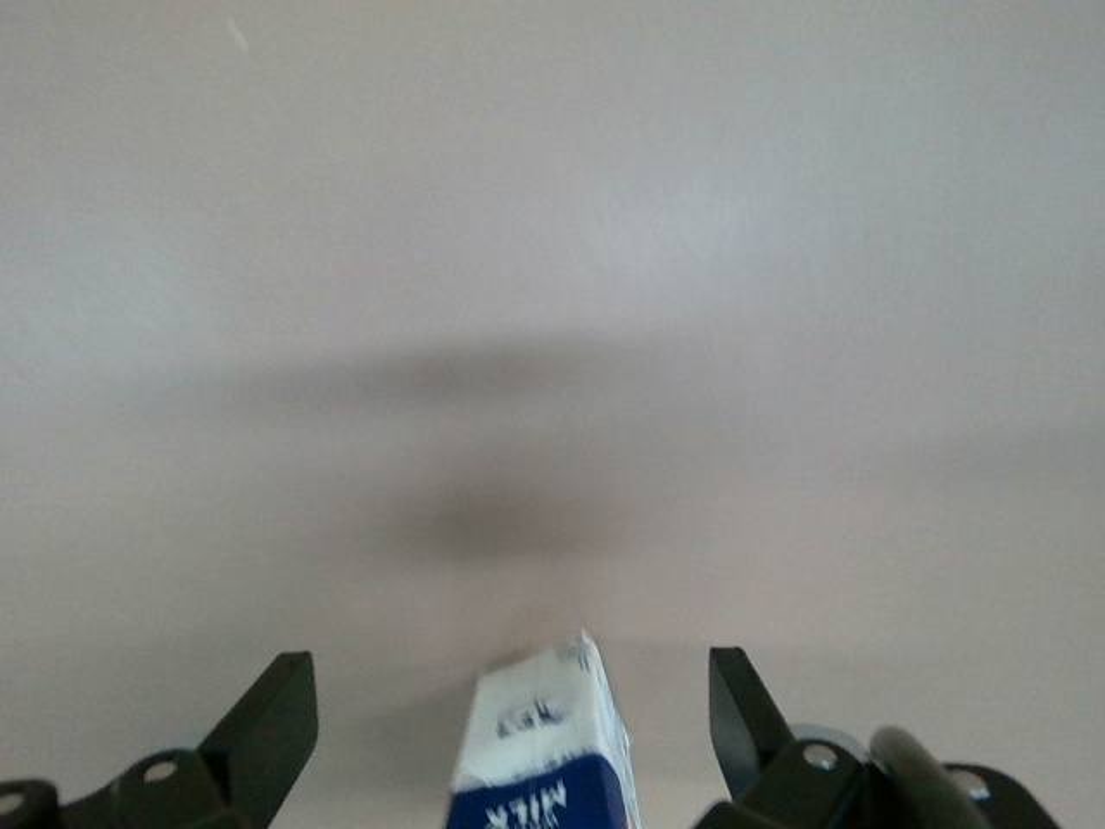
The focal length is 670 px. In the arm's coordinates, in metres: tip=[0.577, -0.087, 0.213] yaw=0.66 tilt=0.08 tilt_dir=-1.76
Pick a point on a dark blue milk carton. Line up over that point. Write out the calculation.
Dark blue milk carton: pixel (543, 764)
Where the gripper would land: (557, 460)
Gap right in the image ≈ -0.002 m
Gap up in the image ≈ -0.111 m
Image right, in the arm's axes = (cos(yaw), sin(yaw)) = (cos(0.66), sin(0.66)) = (0.790, 0.613)
Image up, in the arm's axes = (-sin(yaw), cos(yaw)) = (-0.613, 0.790)
Move = gap right · image right + gap up · image up = -0.002 · (0.790, 0.613) + (-0.111) · (-0.613, 0.790) = (0.066, -0.089) m
Target = tip + move = (0.577, -0.087) + (0.066, -0.089) = (0.643, -0.176) m
Length of the move = √(0.066² + (-0.089)²) = 0.111 m
Lined up before the move (within 0.02 m)? 0.111 ≥ 0.02, so no
